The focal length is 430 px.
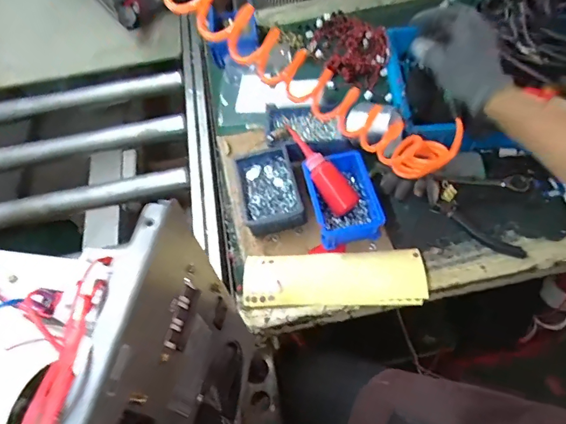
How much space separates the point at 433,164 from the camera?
24.23 inches

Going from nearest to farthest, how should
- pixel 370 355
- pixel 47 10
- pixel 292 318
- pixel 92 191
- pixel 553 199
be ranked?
pixel 292 318, pixel 553 199, pixel 92 191, pixel 370 355, pixel 47 10

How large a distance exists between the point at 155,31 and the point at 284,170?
0.582 metres

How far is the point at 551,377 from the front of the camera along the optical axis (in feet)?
4.266

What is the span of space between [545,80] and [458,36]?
27.1 cm

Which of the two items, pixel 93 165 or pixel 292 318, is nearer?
pixel 292 318

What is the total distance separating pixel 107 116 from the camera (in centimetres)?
124.4

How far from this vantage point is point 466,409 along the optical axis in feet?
1.638

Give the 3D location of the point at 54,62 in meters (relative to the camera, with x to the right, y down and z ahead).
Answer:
(-0.593, -0.391, 1.135)

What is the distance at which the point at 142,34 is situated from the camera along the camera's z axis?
1.071 metres

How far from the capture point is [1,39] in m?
1.093

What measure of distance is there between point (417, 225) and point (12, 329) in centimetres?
55.0

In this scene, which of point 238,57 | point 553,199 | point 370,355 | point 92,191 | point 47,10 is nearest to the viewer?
point 238,57

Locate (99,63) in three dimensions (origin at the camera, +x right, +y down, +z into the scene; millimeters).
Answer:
(-478, -388, 1133)

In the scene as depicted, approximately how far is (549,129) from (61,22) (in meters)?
1.120

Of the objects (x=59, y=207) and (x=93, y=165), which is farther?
(x=93, y=165)

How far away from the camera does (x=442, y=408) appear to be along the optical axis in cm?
50.7

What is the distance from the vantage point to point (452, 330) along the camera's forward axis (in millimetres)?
950

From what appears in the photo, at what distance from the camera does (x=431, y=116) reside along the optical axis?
28.16 inches

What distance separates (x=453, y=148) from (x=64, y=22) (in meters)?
0.997

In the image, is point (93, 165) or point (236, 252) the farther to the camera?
point (93, 165)

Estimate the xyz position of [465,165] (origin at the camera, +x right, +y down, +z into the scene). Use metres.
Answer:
(0.309, -0.079, 0.712)

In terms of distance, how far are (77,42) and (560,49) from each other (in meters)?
1.081
